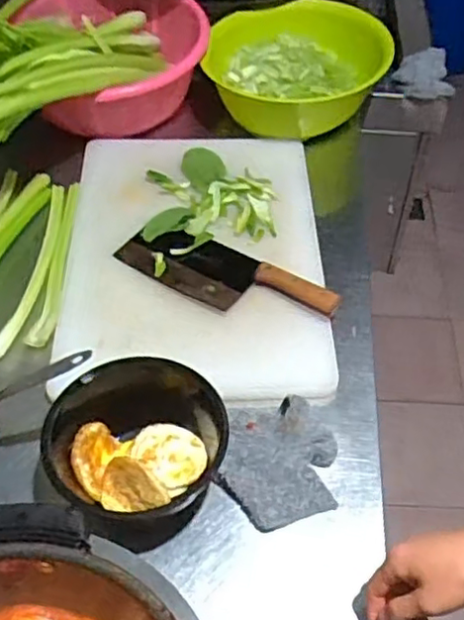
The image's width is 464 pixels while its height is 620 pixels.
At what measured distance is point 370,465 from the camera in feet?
2.234

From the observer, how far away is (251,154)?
101.2 cm

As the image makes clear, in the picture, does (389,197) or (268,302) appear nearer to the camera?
(268,302)

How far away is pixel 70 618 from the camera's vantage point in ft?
1.571

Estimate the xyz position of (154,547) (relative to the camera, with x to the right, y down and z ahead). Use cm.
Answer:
(-7.6, 23.5, 62.4)

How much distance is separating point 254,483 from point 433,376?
135.2 cm

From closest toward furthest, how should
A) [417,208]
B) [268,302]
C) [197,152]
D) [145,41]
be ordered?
[268,302] → [197,152] → [145,41] → [417,208]

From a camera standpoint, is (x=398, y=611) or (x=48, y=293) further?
(x=48, y=293)

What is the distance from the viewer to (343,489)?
0.666 metres

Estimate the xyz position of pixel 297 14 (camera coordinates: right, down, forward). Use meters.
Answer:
(0.117, -0.504, 1.170)

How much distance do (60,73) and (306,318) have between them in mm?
465

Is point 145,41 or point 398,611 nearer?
point 398,611

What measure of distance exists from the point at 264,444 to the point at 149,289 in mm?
270

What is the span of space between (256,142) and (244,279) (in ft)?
1.025

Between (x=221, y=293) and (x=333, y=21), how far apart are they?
61.1cm

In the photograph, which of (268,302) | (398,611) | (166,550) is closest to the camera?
(398,611)

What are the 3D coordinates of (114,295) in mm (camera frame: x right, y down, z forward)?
(-144, -15, 822)

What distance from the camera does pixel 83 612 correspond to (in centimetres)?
48.1

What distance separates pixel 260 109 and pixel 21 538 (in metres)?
0.755

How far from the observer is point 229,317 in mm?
798

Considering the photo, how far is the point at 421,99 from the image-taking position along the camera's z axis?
1.225 m

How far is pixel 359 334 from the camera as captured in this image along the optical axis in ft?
2.623

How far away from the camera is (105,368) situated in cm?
66.6
